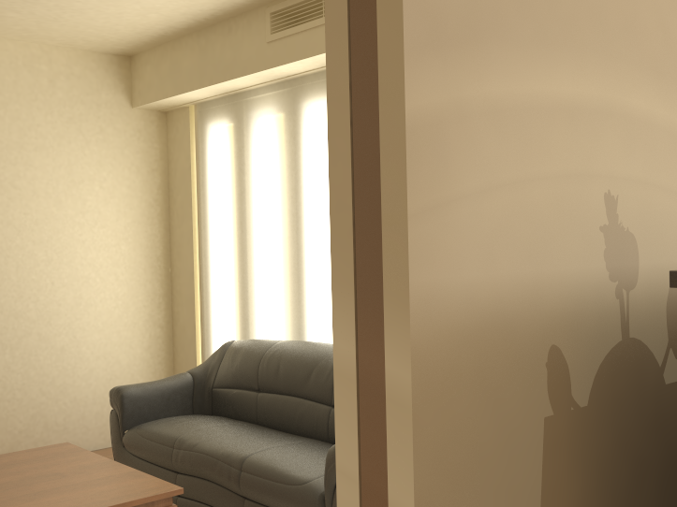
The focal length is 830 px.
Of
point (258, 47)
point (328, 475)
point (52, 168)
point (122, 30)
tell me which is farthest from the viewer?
point (52, 168)

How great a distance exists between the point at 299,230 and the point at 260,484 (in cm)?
188

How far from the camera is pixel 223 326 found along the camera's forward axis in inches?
239

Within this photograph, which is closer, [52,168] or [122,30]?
[122,30]

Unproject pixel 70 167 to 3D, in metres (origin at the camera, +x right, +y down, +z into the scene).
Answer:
(-1.98, -0.63, 6.09)

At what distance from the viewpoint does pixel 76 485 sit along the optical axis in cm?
362

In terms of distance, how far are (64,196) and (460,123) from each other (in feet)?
18.5

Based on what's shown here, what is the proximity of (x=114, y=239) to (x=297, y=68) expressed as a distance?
7.05ft

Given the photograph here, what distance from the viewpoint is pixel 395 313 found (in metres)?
0.79

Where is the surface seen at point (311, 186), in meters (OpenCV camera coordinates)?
(-0.17, -0.43, 5.29)

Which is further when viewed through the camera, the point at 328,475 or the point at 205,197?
the point at 205,197

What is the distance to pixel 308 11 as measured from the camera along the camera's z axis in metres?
4.82

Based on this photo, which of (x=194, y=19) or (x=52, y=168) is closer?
(x=194, y=19)

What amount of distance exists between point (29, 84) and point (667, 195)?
18.3 ft

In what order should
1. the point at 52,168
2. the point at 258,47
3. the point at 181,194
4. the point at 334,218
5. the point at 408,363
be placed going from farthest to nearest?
1. the point at 181,194
2. the point at 52,168
3. the point at 258,47
4. the point at 334,218
5. the point at 408,363

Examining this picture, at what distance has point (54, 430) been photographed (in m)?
5.99

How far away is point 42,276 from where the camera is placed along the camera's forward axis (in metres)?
5.94

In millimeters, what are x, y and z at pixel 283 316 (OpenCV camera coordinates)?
(-370, 423, 5542)

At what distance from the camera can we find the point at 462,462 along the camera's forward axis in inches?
32.6

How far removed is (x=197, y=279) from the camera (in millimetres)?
6404

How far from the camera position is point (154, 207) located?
21.5 ft

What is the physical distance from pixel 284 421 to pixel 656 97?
399cm

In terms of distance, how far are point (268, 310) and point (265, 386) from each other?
0.79 m
